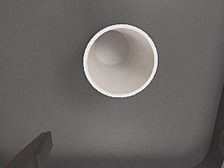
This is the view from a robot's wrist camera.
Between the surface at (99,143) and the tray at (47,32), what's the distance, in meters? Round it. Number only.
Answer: 0.15
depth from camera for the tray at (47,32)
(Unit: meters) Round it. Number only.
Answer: 0.30
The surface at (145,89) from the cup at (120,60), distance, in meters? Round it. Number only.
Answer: 0.05
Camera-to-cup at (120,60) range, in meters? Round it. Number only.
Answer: 0.31
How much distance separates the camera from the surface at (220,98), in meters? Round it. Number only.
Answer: 0.35
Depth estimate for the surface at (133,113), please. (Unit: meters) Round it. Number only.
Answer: 0.34
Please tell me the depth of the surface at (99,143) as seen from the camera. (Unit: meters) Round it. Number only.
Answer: 0.35
